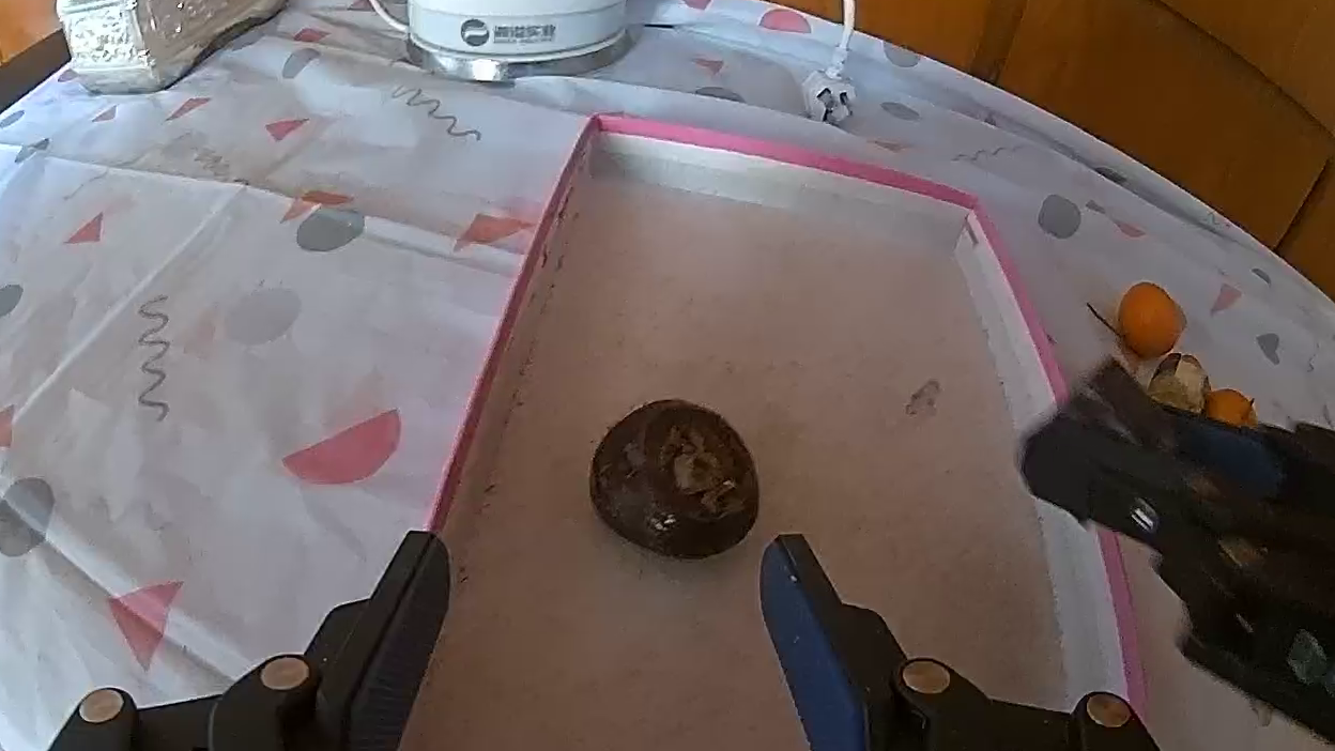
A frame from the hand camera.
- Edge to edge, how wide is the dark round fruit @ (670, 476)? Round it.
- 4 cm.
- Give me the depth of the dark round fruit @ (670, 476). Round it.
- 16 cm.
